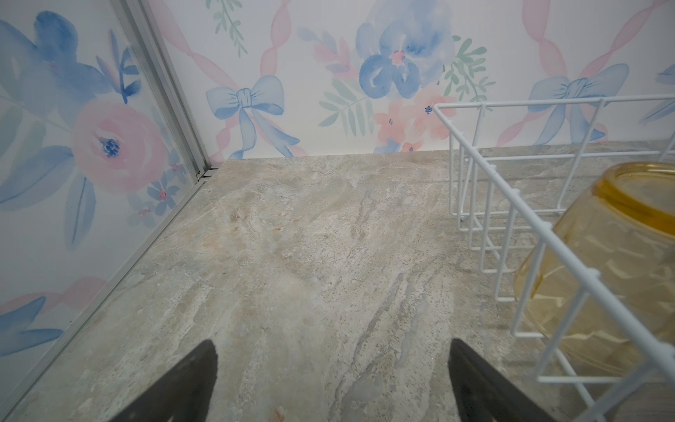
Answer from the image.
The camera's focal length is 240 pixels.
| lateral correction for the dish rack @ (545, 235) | Right |
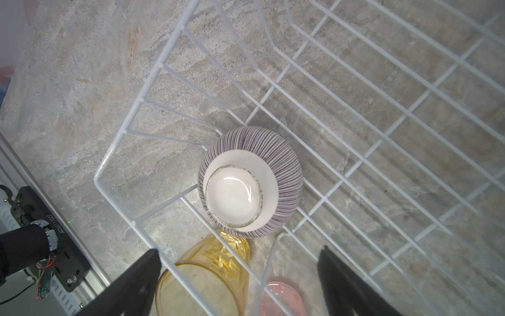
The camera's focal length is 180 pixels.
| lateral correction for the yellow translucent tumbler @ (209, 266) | Left |
